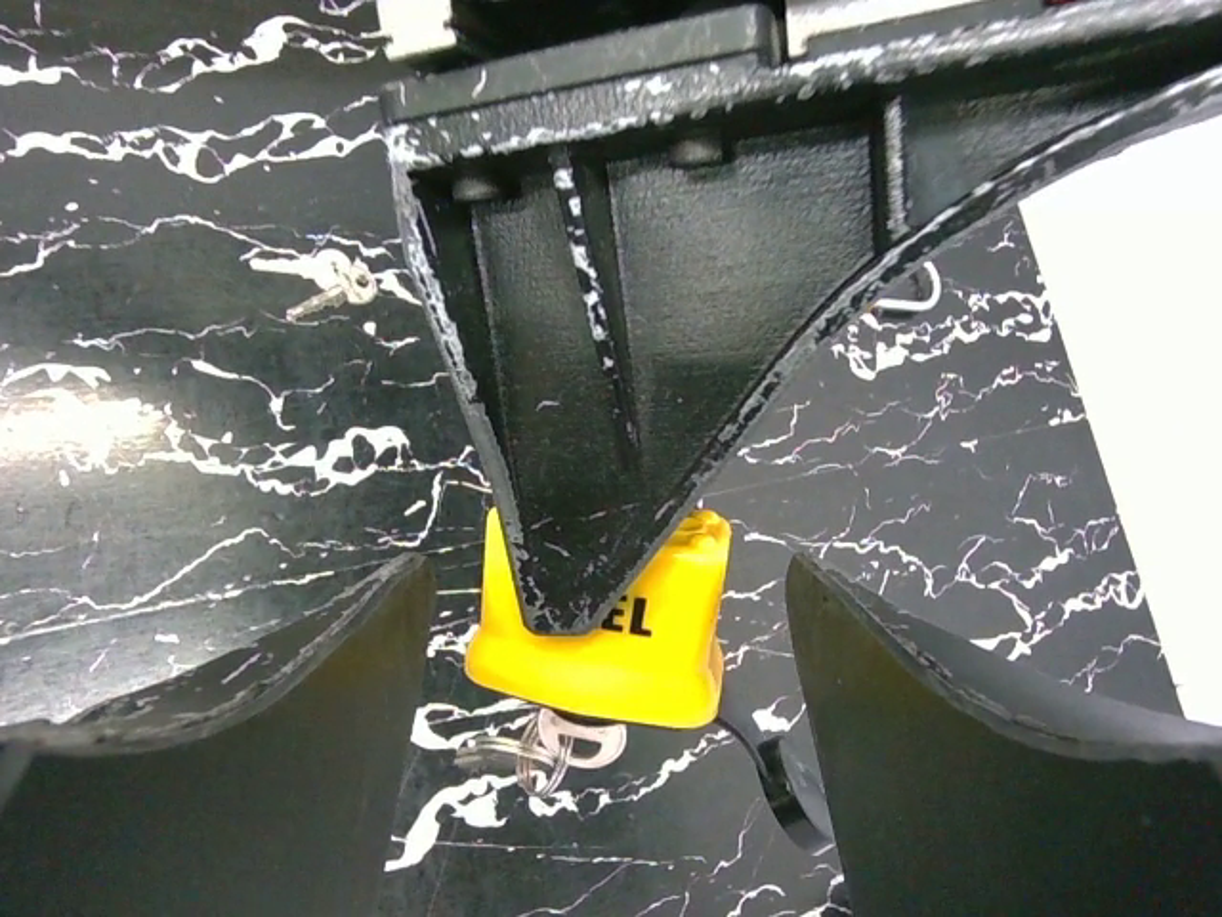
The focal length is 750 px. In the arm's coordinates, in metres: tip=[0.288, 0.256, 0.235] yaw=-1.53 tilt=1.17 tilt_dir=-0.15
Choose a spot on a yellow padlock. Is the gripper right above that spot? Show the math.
Yellow padlock: at (646, 669)
Spot straight below the gripper: (609, 564)
Gap right in the image ≈ 0.001 m
Gap up in the image ≈ -0.020 m
Image right, in the arm's axes = (cos(yaw), sin(yaw)) = (cos(-1.53), sin(-1.53)) = (0.041, -0.999)
Image up, in the arm's axes = (-sin(yaw), cos(yaw)) = (0.999, 0.041)
Move = gap right × image right + gap up × image up = 0.001 × (0.041, -0.999) + (-0.020) × (0.999, 0.041) = (-0.020, -0.002) m
Goal = tip + move = (0.288, 0.256) + (-0.020, -0.002) = (0.268, 0.254) m
Distance to move = √((-0.020)² + (-0.002)²) = 0.02010 m
Lined up (within 0.02 m)? 0.02010 ≥ 0.02, so no
